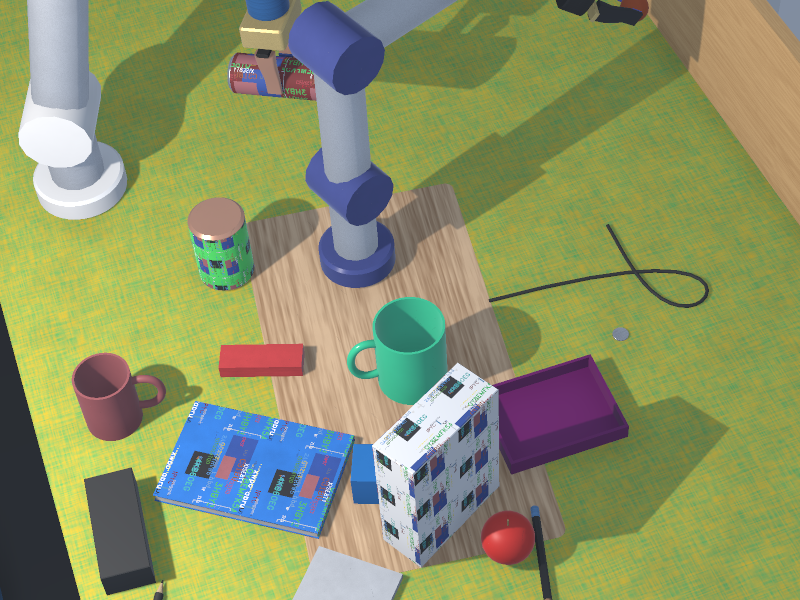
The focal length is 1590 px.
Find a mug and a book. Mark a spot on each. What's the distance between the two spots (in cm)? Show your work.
Mug: pixel (405, 334), depth ≈ 200.1 cm
Book: pixel (255, 469), depth ≈ 191.2 cm
Difference in the image plane ≈ 24.2 cm
Depth difference = 200.1 − 191.2 = 8.9 cm
Distance = √(difference in the image plane² + depth difference²) = √(24.2² + 8.9²) = 25.8 cm
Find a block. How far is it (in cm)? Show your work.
Pixel: (119, 531)
Opposite edges: (107, 473), (129, 589)
Size in pixels = √((129 − 107)² + (589 − 473)²) = 118 px
Physical size ≈ 14.5 cm
Distance from the camera = focal length × physical size ÷ size in pixels = 1590 × 14.5 ÷ 118 = 195.4 cm
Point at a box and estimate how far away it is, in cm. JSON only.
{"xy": [438, 463], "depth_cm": 171.3}
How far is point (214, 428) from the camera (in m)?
1.953
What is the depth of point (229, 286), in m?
2.096
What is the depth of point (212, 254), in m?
2.044
